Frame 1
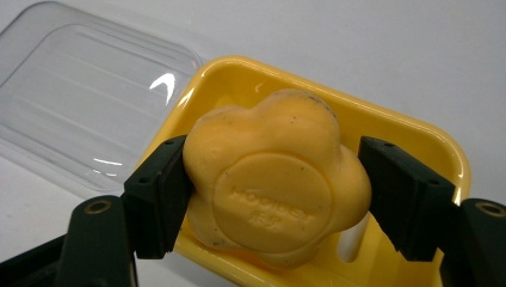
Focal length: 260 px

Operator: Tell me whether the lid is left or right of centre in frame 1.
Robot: Left.
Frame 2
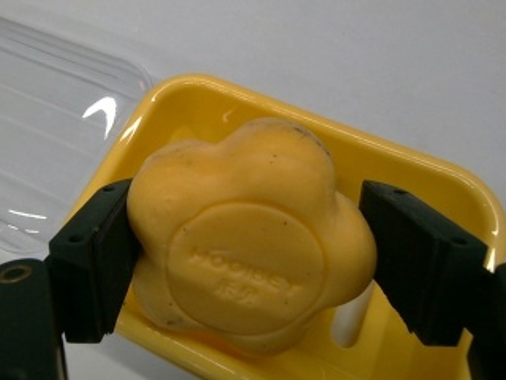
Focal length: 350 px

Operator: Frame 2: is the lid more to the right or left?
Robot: Left.
